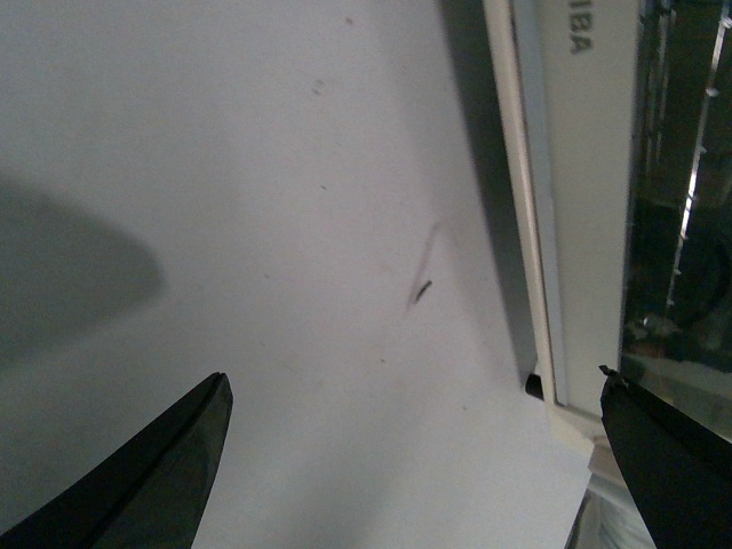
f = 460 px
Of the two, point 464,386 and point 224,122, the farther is point 464,386.
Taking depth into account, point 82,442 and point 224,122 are 3.1 inches apart.
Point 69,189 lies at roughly 3.4 inches from the camera.
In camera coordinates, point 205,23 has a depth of 3.9 inches.
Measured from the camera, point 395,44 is 5.7 inches away.
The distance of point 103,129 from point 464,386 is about 8.5 inches.
